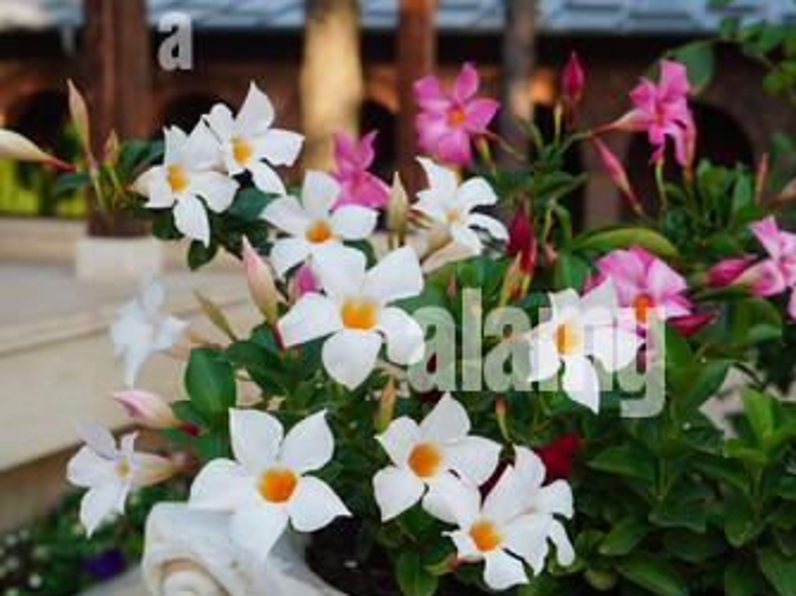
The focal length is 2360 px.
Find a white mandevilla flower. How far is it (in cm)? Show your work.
Location: (270, 480)
Endpoints: (196, 508), (330, 435)
Size in pixels = √((330 − 196)² + (508 − 435)²) = 153 px
Actual size ≈ 7.1 cm
Distance = focal length × actual size / size in pixels = 2360 × 7.1 / 153 = 109.5 cm
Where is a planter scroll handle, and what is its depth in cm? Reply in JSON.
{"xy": [187, 561], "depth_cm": 126.2}
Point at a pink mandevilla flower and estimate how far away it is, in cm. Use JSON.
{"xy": [770, 268], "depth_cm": 128.3}
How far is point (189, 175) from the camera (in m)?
1.186
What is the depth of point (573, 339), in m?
1.116
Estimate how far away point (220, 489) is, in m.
1.086
